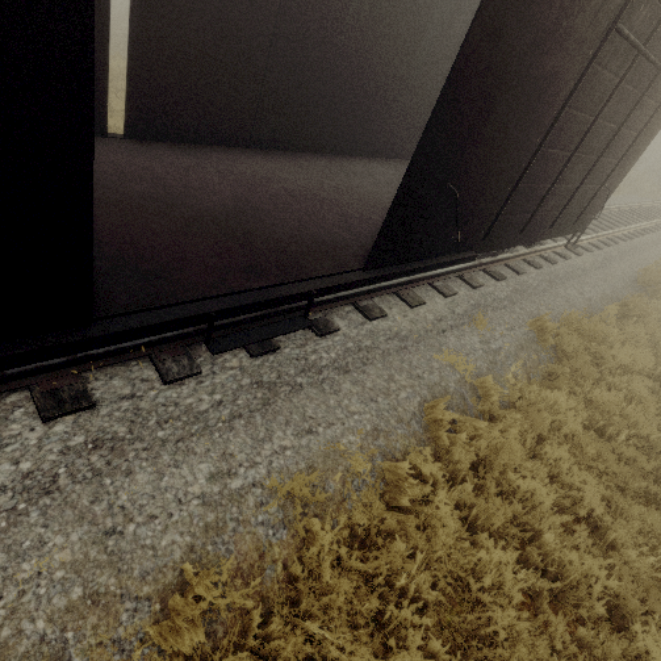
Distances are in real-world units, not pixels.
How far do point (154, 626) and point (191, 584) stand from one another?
0.32m

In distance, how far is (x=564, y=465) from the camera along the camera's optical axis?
5.56m

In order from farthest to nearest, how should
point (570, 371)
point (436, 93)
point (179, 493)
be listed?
1. point (436, 93)
2. point (570, 371)
3. point (179, 493)

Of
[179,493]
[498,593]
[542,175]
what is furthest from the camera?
[542,175]

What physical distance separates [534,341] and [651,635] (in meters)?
4.53

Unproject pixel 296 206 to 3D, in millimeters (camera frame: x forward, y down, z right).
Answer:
(5347, -1605, -450)

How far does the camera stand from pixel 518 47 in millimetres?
3763

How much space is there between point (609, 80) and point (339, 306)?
467cm

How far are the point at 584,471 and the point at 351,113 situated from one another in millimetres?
6672

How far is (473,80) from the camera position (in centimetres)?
366

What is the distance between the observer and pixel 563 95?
16.1ft

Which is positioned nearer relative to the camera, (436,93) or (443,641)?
(443,641)

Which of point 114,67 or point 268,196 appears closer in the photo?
point 268,196

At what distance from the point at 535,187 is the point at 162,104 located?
5415 millimetres

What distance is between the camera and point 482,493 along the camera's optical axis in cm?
509

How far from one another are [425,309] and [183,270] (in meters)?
4.51

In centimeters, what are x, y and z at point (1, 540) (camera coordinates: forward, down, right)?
(292, 145, -228)

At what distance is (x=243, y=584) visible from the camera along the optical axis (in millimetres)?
3483

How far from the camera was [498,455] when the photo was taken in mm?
5417

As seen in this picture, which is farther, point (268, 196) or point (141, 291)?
point (268, 196)

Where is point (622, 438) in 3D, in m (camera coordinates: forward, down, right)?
(6.67, 1.63, 4.43)

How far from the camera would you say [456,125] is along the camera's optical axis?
3.93 meters

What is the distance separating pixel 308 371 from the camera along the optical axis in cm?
509
